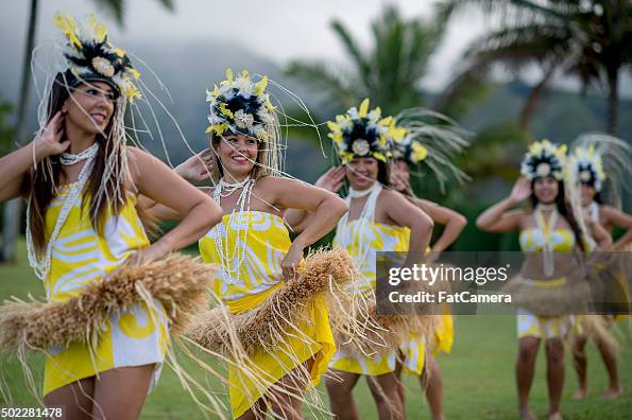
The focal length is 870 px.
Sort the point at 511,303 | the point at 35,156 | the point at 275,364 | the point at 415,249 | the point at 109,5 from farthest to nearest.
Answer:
the point at 109,5
the point at 511,303
the point at 415,249
the point at 275,364
the point at 35,156

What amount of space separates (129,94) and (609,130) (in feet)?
50.4

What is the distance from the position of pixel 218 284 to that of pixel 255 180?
49 cm

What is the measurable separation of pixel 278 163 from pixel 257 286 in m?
0.63

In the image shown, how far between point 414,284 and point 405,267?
0.49ft

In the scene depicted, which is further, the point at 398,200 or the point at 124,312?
the point at 398,200

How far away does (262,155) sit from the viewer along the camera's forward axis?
13.0 feet

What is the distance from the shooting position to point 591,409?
6.44 m

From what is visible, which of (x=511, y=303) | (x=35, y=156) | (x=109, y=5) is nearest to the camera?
(x=35, y=156)

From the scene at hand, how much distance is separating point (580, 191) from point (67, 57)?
527cm

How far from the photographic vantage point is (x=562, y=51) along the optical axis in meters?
17.4

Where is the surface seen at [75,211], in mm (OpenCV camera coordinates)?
(-789, 5, 2857)

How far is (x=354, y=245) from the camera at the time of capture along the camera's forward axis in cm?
511

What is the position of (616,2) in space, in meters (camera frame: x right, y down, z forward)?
(5.67, -3.92, 16.37)

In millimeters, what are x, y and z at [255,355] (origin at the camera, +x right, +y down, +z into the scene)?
(-255, 616, 3661)

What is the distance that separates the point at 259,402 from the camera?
367cm

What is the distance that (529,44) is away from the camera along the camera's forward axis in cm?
1744

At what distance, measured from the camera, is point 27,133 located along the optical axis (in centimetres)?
2002

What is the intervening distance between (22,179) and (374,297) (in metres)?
2.37

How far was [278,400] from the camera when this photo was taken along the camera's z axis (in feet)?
11.9

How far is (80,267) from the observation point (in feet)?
9.31

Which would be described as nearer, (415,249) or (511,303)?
(415,249)

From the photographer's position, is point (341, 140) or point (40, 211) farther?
point (341, 140)
